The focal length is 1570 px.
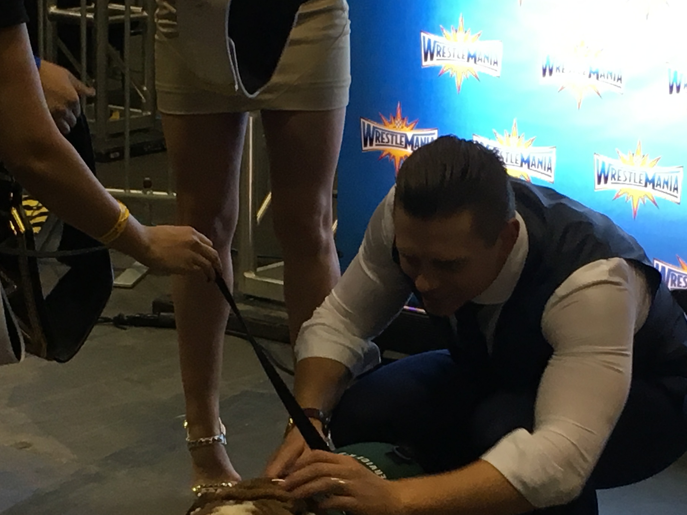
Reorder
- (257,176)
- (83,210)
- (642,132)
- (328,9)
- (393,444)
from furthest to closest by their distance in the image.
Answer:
(257,176) → (642,132) → (328,9) → (393,444) → (83,210)

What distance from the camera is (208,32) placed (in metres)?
2.69

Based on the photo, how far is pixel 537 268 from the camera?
8.04 feet

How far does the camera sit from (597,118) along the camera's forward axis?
4021 millimetres

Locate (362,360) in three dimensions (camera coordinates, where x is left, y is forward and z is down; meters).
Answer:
(-0.03, 2.72, 0.18)

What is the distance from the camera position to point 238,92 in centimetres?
296

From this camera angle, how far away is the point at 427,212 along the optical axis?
2249mm

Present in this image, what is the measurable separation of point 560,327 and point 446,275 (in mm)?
208

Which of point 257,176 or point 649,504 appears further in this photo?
point 257,176

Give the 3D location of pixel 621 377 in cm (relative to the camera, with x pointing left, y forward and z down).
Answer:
(-42, 234, 18)

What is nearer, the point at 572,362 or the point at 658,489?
the point at 572,362

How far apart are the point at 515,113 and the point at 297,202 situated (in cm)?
106

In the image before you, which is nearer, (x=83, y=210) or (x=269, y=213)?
(x=83, y=210)

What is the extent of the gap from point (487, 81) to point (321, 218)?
104 cm

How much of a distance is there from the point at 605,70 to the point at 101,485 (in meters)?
1.63

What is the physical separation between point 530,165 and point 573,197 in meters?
0.14

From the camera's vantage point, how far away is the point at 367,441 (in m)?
2.67

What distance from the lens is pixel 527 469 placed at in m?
2.23

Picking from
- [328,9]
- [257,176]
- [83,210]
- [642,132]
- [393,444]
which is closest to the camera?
[83,210]

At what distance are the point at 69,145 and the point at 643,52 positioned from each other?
2281 mm

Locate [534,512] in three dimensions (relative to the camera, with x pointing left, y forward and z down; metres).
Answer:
(-0.32, 2.59, 0.43)

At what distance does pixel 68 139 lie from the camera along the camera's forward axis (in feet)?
7.44

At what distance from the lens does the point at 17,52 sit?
185cm
